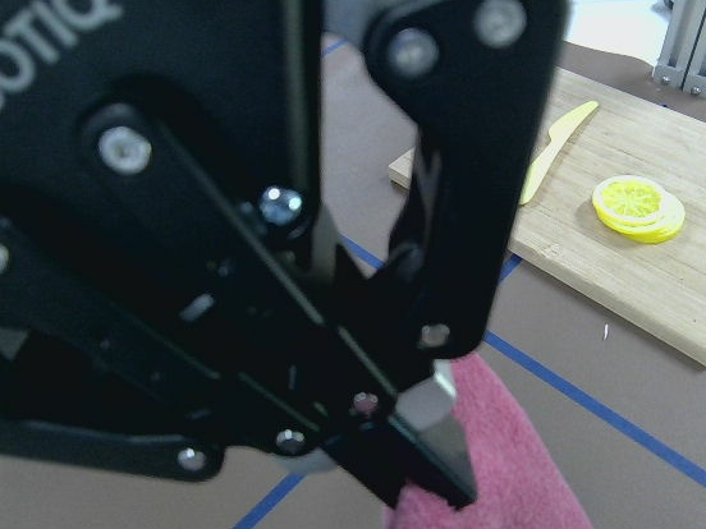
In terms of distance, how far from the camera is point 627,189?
1.611 feet

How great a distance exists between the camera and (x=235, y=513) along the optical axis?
39.5cm

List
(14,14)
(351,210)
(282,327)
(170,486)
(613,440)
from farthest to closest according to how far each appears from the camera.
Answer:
(351,210), (170,486), (613,440), (282,327), (14,14)

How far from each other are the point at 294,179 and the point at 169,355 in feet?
0.126

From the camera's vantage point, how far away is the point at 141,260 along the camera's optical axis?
0.094 meters

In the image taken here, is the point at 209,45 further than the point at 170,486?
No

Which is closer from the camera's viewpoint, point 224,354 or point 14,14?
point 14,14

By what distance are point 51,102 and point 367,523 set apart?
356 millimetres

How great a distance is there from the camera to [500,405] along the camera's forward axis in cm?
18.7

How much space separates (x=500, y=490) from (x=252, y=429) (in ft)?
0.290

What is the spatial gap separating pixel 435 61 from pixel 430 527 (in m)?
0.117

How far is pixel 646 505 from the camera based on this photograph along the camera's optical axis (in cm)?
35.9

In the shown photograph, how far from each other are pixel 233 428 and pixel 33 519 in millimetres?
384

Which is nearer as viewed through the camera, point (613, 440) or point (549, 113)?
point (613, 440)

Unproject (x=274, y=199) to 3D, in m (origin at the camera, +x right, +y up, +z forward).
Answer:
(-0.012, 0.010, 0.093)

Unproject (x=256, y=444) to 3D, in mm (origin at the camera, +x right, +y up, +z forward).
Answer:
(-20, -38, 123)

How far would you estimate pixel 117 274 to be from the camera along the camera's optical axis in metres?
0.096

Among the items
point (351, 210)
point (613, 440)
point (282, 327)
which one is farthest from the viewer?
point (351, 210)

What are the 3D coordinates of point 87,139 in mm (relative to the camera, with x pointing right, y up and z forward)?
(-35, 17, 80)

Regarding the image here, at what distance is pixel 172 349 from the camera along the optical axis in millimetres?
102

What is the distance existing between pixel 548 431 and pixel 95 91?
38.6 centimetres

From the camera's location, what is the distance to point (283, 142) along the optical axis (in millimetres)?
88

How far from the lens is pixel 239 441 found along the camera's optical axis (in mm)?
122
